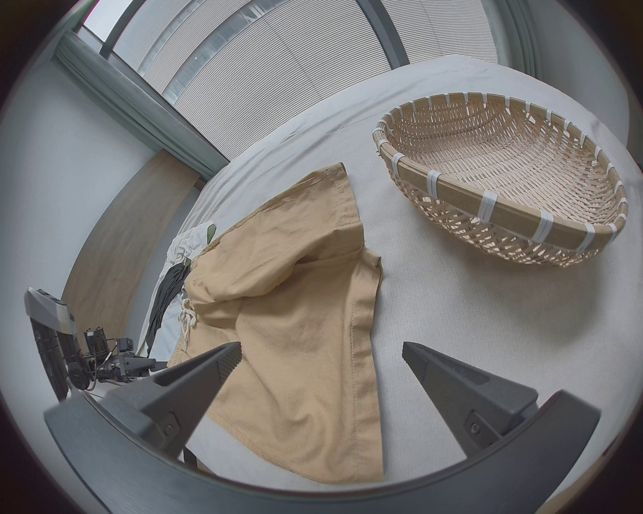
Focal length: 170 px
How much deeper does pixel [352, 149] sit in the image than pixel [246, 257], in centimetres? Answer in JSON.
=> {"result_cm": 5.7}
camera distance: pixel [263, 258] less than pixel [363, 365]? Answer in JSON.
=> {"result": false}
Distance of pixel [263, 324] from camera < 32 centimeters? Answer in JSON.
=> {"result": true}
